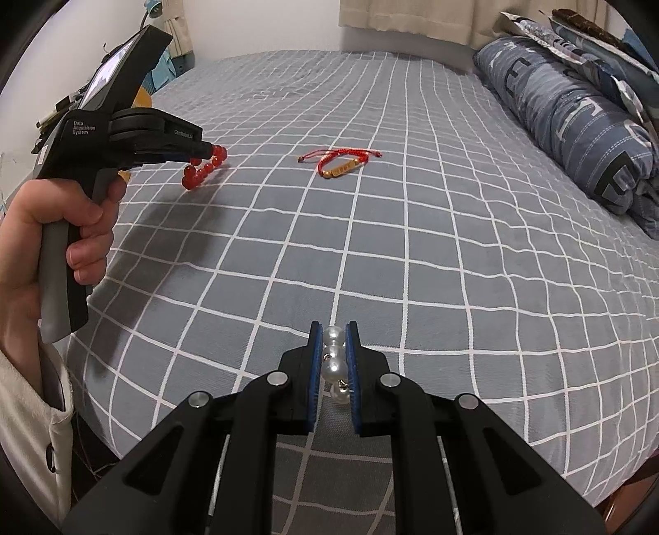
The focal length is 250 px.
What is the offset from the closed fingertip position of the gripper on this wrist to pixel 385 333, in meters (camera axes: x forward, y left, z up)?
(0.033, -0.031, -0.007)

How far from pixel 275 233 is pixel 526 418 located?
24.8cm

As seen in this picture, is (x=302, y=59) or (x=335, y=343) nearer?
(x=335, y=343)

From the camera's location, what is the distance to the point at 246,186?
0.255m

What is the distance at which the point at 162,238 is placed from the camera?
0.692ft

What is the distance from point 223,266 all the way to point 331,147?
218 millimetres

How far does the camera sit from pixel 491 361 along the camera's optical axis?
0.475 ft

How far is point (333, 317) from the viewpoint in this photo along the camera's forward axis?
0.169 meters

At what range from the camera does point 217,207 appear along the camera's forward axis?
235 millimetres

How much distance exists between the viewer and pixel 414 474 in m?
0.039

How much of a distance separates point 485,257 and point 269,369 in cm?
20.0

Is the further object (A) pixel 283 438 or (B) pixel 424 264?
(B) pixel 424 264

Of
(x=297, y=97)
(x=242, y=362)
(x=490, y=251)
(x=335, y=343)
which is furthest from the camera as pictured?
(x=297, y=97)

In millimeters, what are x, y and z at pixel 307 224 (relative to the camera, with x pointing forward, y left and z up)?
(220, 26, 38)

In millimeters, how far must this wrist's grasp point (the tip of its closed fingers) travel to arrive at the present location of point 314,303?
50

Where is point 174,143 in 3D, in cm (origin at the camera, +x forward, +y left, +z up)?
(13.1, 11.0, 8.5)

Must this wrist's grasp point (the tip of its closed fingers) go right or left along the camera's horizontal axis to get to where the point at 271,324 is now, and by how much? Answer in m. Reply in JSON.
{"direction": "left", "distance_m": 0.045}

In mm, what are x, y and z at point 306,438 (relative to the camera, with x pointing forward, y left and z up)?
(116, 17, -94)

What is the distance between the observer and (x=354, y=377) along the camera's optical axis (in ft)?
0.255

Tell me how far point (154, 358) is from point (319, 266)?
0.472 ft

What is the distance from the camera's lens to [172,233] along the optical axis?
0.215 m

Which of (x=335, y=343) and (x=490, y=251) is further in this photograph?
(x=490, y=251)

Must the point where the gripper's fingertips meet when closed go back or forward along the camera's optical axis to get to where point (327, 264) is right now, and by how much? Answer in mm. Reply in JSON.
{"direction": "forward", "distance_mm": 66}

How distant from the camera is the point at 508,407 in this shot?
122mm

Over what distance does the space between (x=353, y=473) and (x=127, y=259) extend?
0.270 metres

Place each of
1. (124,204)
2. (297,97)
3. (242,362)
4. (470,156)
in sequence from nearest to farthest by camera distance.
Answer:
1. (242,362)
2. (124,204)
3. (470,156)
4. (297,97)

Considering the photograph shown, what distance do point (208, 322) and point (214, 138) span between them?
1.141 feet
